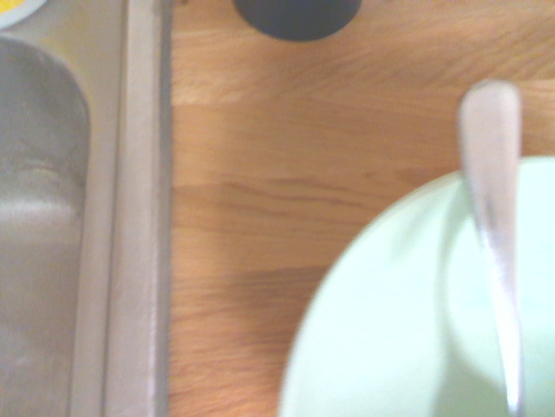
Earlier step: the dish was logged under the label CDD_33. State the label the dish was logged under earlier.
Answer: CDD_33
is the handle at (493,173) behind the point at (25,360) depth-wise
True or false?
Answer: False.
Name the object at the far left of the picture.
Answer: A metal sink
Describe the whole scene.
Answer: A wooden countertop runs beside a metal sink on the left. A pale green plate or bowl sits at the lower right with a metal utensil resting on it, and the rounded end of a dark object shows at the top edge. The image is a bit blurry.
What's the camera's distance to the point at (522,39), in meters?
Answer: 0.329m.
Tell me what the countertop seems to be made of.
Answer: The countertop seems to be made of wood.
